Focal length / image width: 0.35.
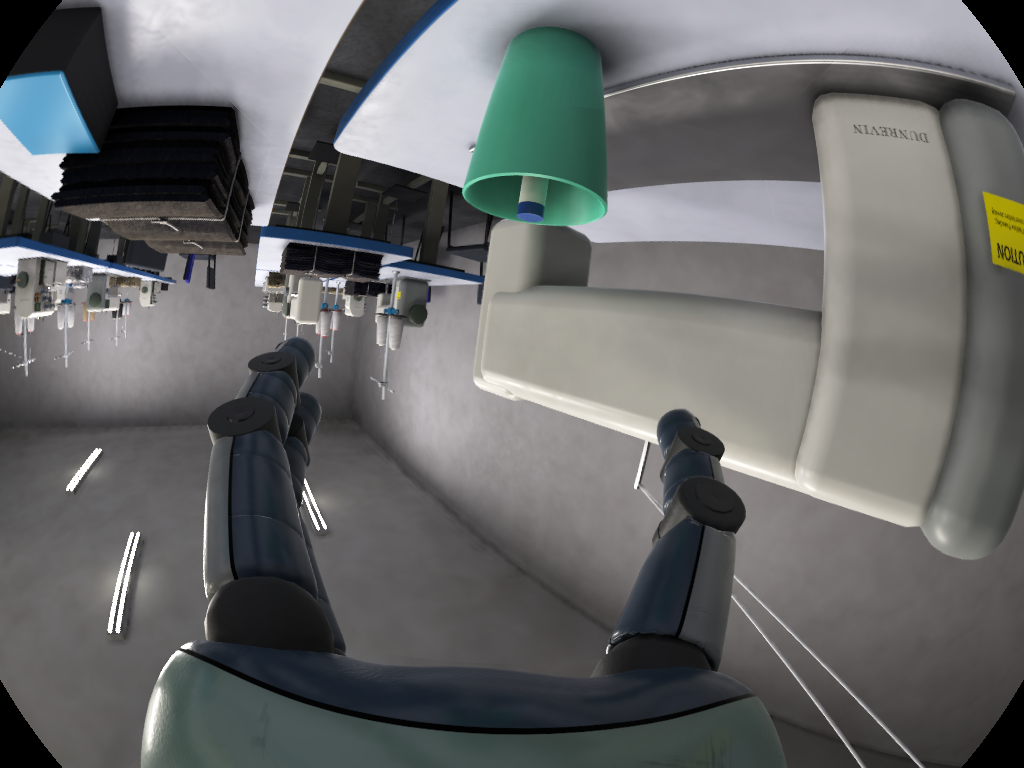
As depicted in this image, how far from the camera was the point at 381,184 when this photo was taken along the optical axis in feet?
7.40

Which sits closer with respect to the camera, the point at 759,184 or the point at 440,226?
the point at 759,184

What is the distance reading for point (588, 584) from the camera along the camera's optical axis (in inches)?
90.58

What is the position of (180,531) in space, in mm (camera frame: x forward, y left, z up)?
(2035, 3014, -1341)

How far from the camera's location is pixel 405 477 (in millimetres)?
4293

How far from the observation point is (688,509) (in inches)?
2.94

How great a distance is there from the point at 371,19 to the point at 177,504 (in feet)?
13.74

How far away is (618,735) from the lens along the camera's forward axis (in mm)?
21

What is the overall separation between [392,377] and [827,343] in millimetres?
4924

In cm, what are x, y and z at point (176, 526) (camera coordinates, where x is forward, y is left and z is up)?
(206.6, 311.4, -132.3)

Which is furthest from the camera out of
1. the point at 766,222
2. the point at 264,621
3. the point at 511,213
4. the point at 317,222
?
the point at 317,222

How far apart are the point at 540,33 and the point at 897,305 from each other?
10.54 inches

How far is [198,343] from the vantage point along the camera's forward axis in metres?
4.10

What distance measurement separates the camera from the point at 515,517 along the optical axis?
2.89 metres

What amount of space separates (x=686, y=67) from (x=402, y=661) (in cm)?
257.7

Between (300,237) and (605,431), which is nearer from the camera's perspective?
(300,237)

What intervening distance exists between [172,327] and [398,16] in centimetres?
584.8

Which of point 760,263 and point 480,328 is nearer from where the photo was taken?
point 480,328

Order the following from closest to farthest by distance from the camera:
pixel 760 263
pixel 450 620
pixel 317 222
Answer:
pixel 760 263, pixel 450 620, pixel 317 222

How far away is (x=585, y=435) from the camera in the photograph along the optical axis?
2355mm

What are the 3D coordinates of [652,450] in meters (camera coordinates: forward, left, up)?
(1.981, -0.835, -0.395)

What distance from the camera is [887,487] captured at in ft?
0.36

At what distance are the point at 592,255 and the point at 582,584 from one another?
7.790 feet
